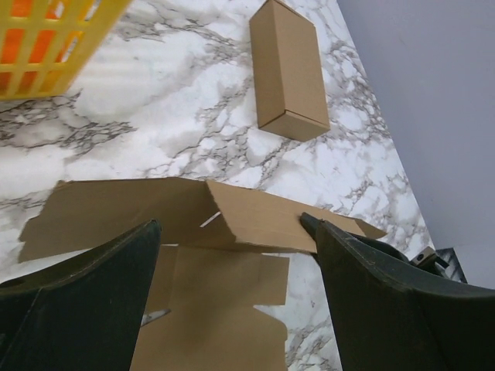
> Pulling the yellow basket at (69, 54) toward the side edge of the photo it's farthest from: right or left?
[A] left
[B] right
B
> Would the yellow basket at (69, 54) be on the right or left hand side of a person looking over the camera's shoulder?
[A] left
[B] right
A
